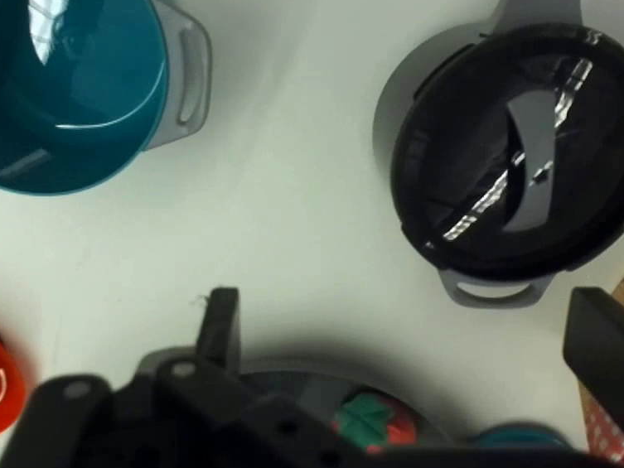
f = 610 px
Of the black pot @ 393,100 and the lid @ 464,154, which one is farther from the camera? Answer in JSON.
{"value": "black pot"}

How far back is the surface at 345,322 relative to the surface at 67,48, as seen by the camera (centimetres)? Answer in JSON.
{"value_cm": 7.8}

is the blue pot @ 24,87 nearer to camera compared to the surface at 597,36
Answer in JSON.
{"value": false}

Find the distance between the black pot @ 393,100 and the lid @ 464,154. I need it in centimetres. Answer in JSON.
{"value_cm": 7.3}

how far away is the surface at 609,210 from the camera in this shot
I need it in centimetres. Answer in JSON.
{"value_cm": 27.3}

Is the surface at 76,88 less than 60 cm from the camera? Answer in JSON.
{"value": true}

